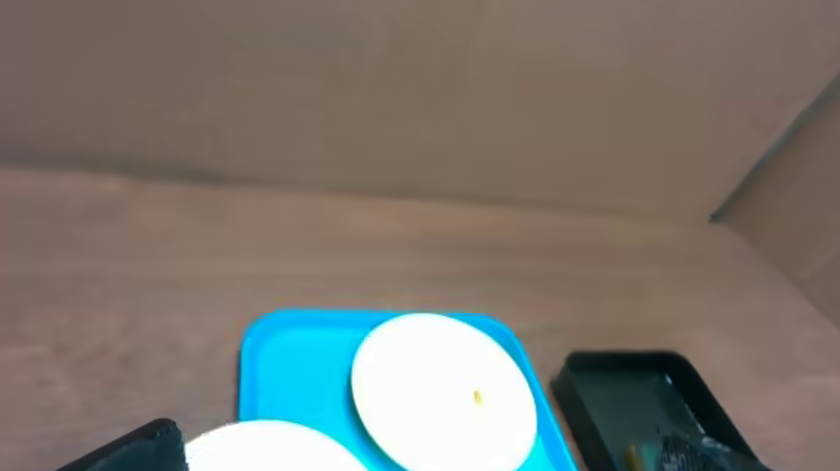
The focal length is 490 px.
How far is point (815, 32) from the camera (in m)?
0.715
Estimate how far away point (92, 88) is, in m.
0.509
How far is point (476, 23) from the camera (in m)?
0.570
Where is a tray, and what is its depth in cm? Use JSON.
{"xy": [300, 346], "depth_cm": 48.4}
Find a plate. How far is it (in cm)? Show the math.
Position in the image: (440, 385)
Opposite edges: (374, 330), (514, 470)
Span in pixels = sqrt((514 - 374)^2 + (470 - 330)^2) = 198 px
True span ≈ 18.8 cm
Distance from the camera = focal length * true span / span in pixels = 490 * 18.8 / 198 = 46.5 cm
